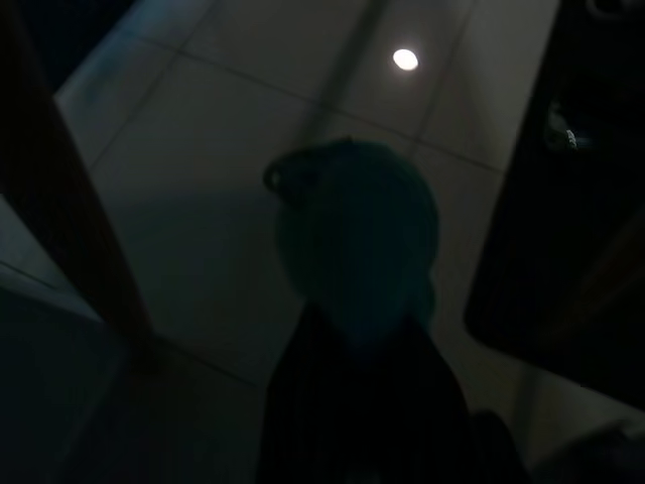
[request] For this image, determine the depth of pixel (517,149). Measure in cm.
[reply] Around 83 centimetres.
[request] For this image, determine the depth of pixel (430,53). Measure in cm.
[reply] Around 89 centimetres.
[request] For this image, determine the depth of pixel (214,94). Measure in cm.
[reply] Around 84 centimetres.
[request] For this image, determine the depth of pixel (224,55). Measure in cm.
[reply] Around 87 centimetres.
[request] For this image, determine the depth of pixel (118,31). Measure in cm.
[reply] Around 89 centimetres.
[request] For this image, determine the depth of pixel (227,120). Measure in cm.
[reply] Around 82 centimetres.
